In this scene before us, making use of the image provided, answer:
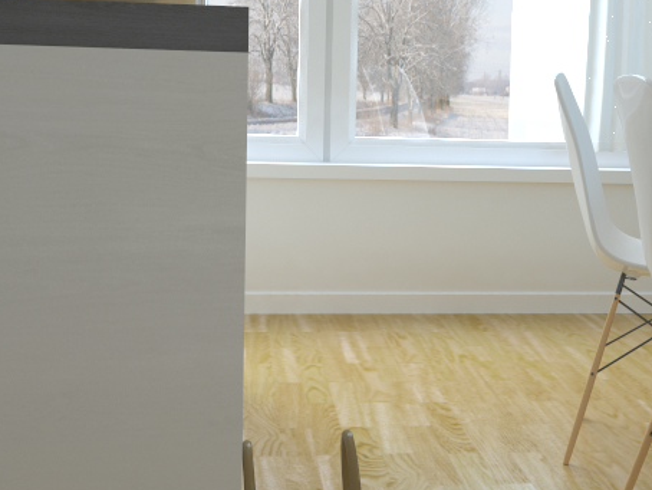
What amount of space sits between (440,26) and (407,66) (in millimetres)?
192

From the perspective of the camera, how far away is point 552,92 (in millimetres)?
4695

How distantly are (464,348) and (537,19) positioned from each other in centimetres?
134

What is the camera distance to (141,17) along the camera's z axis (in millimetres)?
1111

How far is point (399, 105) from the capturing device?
15.3ft

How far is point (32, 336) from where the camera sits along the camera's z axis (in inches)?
45.1

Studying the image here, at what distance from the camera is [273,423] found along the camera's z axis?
3.24 meters

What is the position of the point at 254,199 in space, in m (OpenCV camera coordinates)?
(-0.25, -0.17, 4.58)

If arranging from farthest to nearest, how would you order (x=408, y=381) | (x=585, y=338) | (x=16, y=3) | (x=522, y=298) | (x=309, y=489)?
(x=522, y=298) → (x=585, y=338) → (x=408, y=381) → (x=309, y=489) → (x=16, y=3)

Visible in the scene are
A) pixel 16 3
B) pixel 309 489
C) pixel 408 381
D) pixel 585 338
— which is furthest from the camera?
pixel 585 338

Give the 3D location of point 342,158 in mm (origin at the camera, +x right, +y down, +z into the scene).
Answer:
(62, -315, 4641)

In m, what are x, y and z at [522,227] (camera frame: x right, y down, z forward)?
(0.73, -0.06, 4.66)

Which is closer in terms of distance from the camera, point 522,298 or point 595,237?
point 595,237

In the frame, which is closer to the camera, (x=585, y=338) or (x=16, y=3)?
(x=16, y=3)

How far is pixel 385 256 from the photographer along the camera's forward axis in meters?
4.64

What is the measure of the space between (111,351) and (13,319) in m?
0.09

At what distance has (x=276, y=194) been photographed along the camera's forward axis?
15.0ft

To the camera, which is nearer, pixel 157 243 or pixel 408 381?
pixel 157 243

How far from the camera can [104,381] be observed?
115 centimetres

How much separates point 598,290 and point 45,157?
3.82 m

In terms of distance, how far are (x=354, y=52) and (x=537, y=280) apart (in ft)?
3.56

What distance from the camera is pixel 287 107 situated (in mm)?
4635

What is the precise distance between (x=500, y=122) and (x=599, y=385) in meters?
1.37
